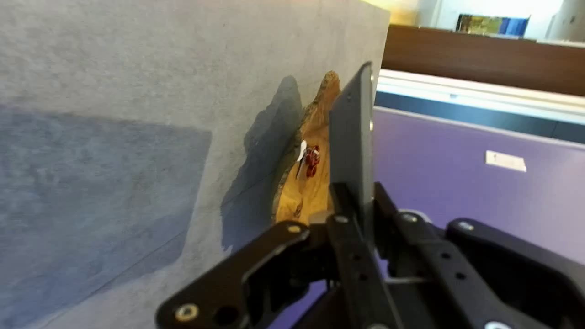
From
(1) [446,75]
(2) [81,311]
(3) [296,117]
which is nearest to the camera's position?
(2) [81,311]

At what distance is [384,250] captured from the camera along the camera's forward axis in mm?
139

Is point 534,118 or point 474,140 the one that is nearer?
point 474,140

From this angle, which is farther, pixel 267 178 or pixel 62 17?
pixel 267 178

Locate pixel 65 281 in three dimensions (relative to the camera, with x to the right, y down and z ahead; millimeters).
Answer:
(-138, 70, 203)

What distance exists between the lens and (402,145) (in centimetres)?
126.7

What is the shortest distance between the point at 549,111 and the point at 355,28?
253.6cm

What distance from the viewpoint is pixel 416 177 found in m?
1.040

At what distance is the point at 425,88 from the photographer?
9.106 ft

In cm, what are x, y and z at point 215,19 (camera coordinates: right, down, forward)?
(-6.2, -11.6, 26.6)

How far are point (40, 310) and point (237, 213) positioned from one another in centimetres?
20.3

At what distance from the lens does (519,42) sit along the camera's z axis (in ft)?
8.554

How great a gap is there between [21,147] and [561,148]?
1699 millimetres

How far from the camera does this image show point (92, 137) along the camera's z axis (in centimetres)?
19.5

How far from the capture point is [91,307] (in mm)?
225

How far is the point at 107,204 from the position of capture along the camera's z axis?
21.6 centimetres

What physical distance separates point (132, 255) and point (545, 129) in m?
2.986

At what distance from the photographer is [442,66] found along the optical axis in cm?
284.8

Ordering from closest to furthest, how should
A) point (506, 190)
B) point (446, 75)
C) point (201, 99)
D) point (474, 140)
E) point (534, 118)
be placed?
point (201, 99)
point (506, 190)
point (474, 140)
point (534, 118)
point (446, 75)

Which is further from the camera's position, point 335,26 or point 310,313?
point 335,26

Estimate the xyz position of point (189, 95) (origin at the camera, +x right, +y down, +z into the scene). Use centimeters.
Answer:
(-8.1, -5.5, 26.0)

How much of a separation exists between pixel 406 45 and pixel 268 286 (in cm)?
324.6

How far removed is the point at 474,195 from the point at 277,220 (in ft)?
2.620
